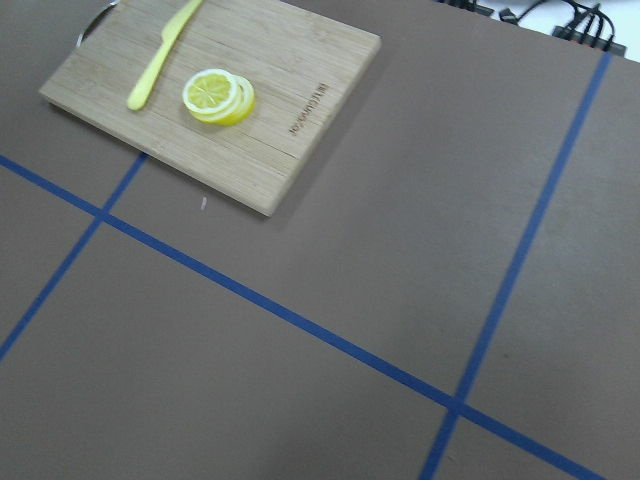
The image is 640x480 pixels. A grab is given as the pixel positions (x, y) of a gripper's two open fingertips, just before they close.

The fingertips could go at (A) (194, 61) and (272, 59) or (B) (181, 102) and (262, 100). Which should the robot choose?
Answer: B

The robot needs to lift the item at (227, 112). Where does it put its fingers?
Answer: [[184, 120], [260, 83]]

